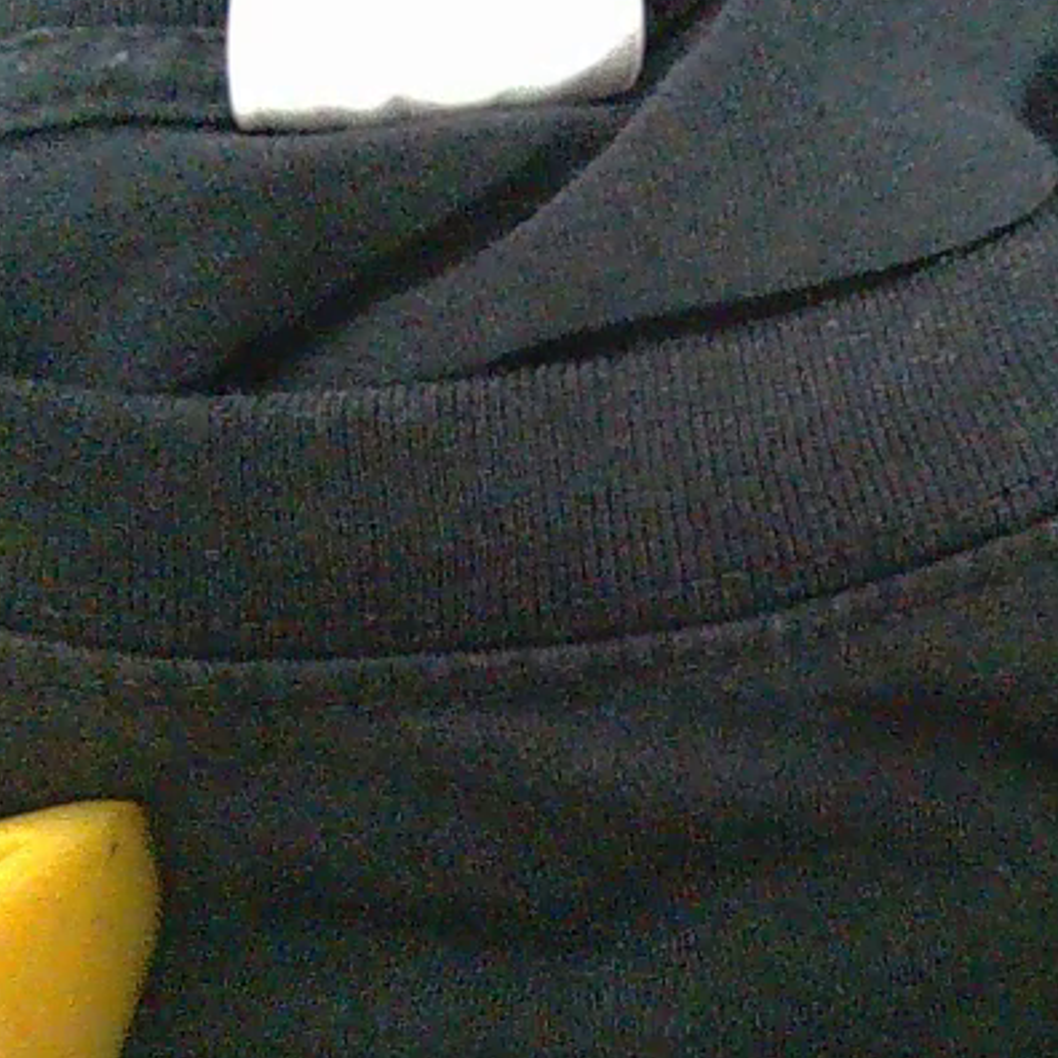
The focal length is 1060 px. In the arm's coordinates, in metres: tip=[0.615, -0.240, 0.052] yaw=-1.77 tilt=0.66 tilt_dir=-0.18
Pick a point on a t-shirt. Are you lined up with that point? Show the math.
T-shirt: pixel (653, 570)
Going straight down, the gripper lands at: (649, 855)
Offset right in the picture ≈ 0.001 m
Offset up in the picture ≈ 0.026 m
Picture right, in the arm's axes = (cos(yaw), sin(yaw)) = (cos(-1.77), sin(-1.77)) = (-0.198, -0.980)
Picture up, in the arm's axes = (-sin(yaw), cos(yaw)) = (0.980, -0.198)
Move = offset right * picture right + offset up * picture up = 0.001 * (-0.198, -0.980) + 0.026 * (0.980, -0.198) = (0.025, -0.006) m
Target = tip + move = (0.615, -0.240) + (0.025, -0.006) = (0.640, -0.246) m
Length of the move = sqrt(0.025^2 + (-0.006)^2) = 0.026 m
Lined up (within 0.02 m)? 0.026 >= 0.02, so no
